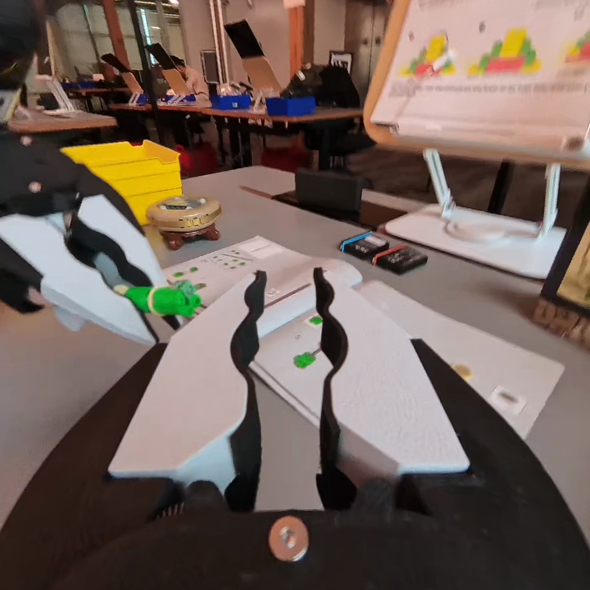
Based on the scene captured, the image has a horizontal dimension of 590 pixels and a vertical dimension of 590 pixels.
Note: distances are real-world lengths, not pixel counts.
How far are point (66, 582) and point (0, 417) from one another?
26.4cm

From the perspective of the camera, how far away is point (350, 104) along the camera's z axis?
3.184m

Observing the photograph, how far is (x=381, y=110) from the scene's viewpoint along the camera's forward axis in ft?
1.469

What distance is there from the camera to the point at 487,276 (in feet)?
1.261

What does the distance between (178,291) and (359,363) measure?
123 mm

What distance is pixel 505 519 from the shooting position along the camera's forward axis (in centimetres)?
5.5

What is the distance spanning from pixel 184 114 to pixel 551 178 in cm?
371.1

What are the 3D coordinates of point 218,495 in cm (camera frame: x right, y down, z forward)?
(-1.3, 3.5, 5.8)

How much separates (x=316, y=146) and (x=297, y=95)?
2.997 feet

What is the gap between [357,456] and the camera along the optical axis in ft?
0.222

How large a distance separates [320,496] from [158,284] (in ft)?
0.511

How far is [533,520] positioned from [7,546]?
0.084 metres

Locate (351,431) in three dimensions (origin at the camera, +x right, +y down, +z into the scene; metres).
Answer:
(0.012, 0.028, 0.069)

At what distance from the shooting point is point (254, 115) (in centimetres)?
241.1

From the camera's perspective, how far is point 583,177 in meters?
3.466

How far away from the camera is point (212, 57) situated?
12.551ft

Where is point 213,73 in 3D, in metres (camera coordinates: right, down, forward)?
(-0.926, -2.528, 3.926)

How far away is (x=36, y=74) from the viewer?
1.754 metres
